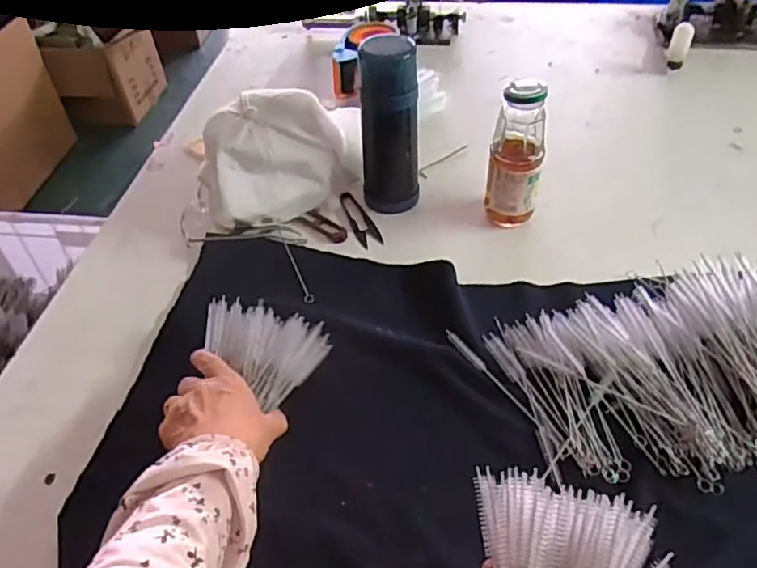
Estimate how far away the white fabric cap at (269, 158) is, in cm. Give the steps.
Edge pixels: (198, 174), (361, 174)
Real size ~ 19.5 cm
Apparent size = 361 - 198 = 163 px
Focal length ~ 620 px
Distance = focal length * real size / apparent size = 620 * 19.5 / 163 = 74.2 cm
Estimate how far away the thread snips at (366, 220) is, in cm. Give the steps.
Edge pixels: (346, 192), (383, 245)
Real size ~ 7.9 cm
Apparent size = sqrt((383 - 346)**2 + (245 - 192)**2) = 65 px
Distance = focal length * real size / apparent size = 620 * 7.9 / 65 = 75.4 cm
